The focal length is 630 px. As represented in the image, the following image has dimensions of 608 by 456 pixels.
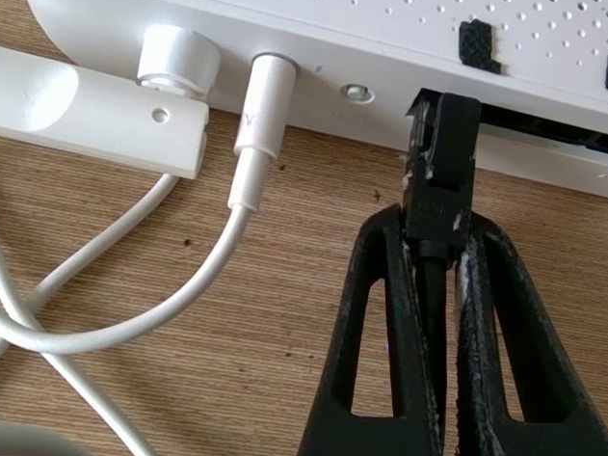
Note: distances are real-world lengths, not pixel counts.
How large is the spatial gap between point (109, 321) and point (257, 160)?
0.045 metres

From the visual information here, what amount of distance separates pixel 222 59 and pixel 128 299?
48 millimetres

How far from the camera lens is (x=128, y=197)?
0.426ft

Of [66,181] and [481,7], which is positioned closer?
[481,7]

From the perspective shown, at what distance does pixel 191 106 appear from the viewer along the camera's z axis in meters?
0.105

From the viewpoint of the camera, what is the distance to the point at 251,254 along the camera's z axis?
129 millimetres

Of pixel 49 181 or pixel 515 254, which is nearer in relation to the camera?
pixel 515 254

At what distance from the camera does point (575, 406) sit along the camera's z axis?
7.8 cm

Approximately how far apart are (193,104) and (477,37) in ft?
0.162

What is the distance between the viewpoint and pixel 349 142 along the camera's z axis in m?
0.140

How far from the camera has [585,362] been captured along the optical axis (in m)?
0.132

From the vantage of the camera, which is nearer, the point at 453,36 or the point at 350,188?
the point at 453,36

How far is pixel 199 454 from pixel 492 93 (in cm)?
8.5

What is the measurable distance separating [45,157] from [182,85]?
1.55 inches

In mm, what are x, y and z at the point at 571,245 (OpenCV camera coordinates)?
(63, 4, 140)

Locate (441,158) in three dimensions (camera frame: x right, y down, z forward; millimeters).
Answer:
(24, -12, 108)

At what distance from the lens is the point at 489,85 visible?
0.107 metres

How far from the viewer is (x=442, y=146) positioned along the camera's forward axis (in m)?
0.109

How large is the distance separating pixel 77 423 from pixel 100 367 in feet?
0.034

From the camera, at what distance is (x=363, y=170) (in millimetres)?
138

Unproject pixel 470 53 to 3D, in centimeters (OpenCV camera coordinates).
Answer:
(2.9, -3.0, 10.6)
